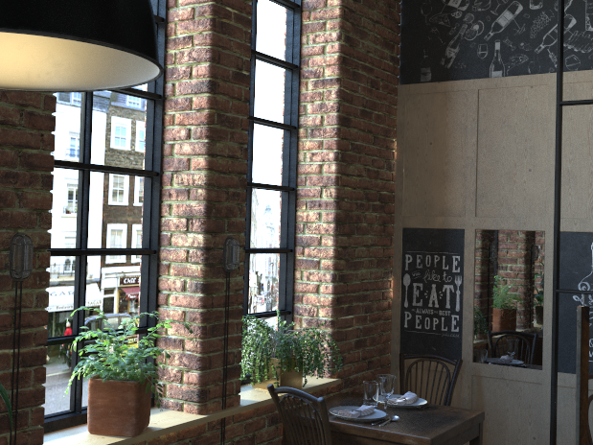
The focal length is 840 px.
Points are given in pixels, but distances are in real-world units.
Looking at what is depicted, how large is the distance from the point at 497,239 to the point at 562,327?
1.93 ft

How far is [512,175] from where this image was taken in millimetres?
4985

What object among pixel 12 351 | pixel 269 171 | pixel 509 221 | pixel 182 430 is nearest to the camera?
pixel 12 351

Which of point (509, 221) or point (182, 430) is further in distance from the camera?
point (509, 221)

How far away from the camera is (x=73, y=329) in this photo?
3.27m

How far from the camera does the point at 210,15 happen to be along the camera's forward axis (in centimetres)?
358

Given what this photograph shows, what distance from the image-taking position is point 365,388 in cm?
438

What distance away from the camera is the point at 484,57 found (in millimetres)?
5093

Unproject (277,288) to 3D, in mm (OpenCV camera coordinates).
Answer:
(-108, 359, 4665)

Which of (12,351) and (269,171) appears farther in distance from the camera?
(269,171)

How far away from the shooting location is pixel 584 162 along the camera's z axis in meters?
4.80

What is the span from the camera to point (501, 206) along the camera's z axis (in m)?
5.01

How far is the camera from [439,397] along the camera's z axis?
516cm

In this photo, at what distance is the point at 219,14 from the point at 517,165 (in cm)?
216

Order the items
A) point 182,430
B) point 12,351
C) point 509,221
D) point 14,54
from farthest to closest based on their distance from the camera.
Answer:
point 509,221 → point 182,430 → point 12,351 → point 14,54

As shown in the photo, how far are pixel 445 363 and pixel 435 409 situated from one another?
2.52 ft

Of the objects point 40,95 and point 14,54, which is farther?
point 40,95

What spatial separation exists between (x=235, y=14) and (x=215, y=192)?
0.80 metres

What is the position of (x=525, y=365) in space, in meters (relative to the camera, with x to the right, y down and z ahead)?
(1.26, 0.80, 4.93)

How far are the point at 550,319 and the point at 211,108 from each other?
239 cm

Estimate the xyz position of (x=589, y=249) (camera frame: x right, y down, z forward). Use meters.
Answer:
(1.56, 0.14, 4.78)

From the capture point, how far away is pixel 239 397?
3.82 m

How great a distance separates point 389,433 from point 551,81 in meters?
2.23
